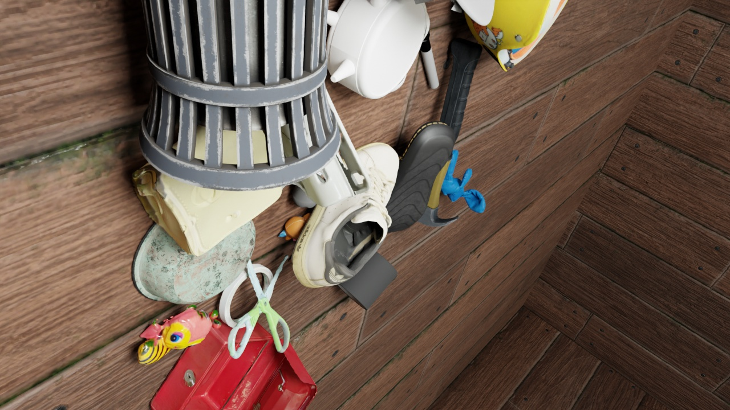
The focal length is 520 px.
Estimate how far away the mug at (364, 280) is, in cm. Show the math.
Edge pixels: (351, 298), (388, 261)
True size parallel to the image plane ≈ 9.8 cm
Size in the image = sqrt((388 - 351)^2 + (298 - 261)^2) = 52 px
Depth = focal length * true size / size in the image = 520 * 9.8 / 52 = 98.0 cm
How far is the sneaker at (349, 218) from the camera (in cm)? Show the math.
Edge pixels: (391, 147), (307, 287)
True size parallel to the image plane ≈ 21.8 cm
Size in the image = sqrt((391 - 307)^2 + (287 - 147)^2) = 163 px
Depth = focal length * true size / size in the image = 520 * 21.8 / 163 = 69.5 cm
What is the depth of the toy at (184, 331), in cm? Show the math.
Edge pixels: (137, 352), (218, 314)
True size parallel to the image plane ≈ 10.9 cm
Size in the image = sqrt((218 - 137)^2 + (352 - 314)^2) = 89 px
Depth = focal length * true size / size in the image = 520 * 10.9 / 89 = 63.7 cm
